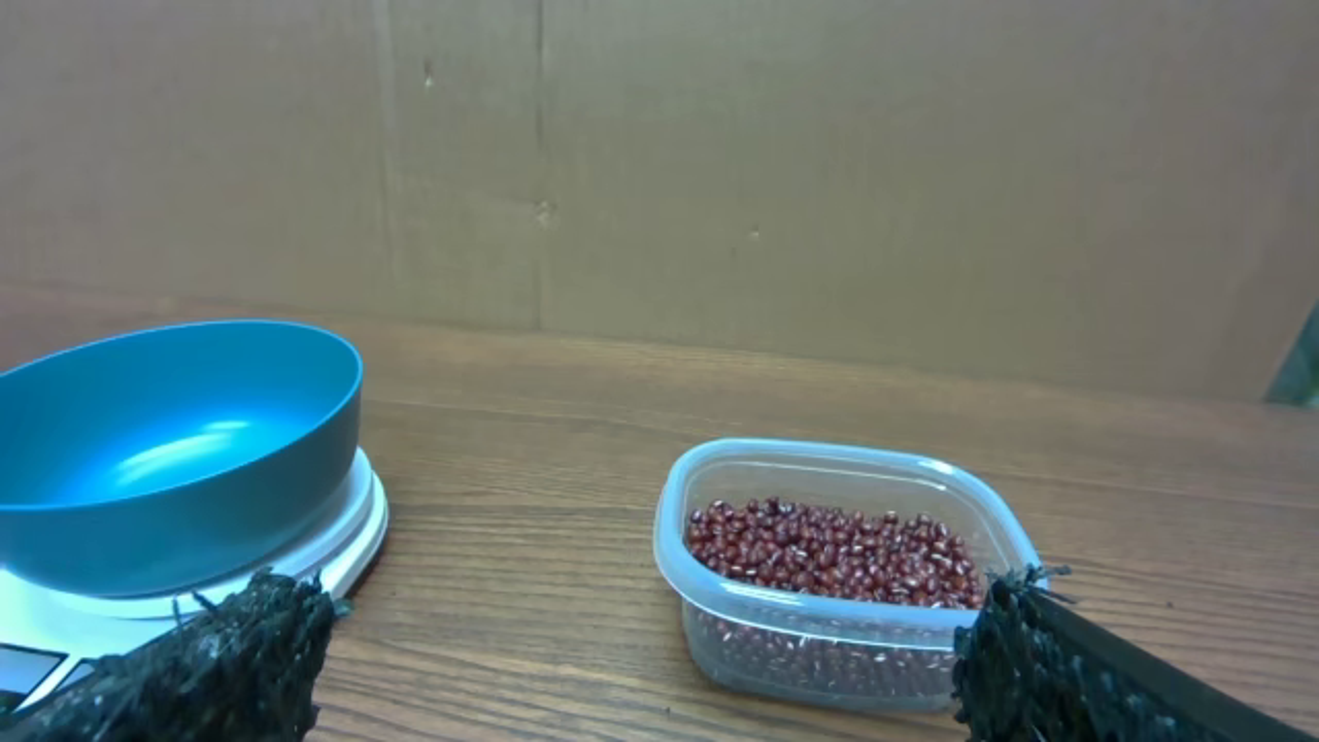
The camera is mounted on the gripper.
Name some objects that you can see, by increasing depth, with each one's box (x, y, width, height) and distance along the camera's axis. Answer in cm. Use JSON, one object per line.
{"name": "clear plastic container", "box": [653, 439, 386, 272], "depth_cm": 25.9}
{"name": "white kitchen scale", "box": [0, 449, 390, 264], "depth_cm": 27.7}
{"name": "blue bowl", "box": [0, 319, 363, 279], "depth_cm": 36.1}

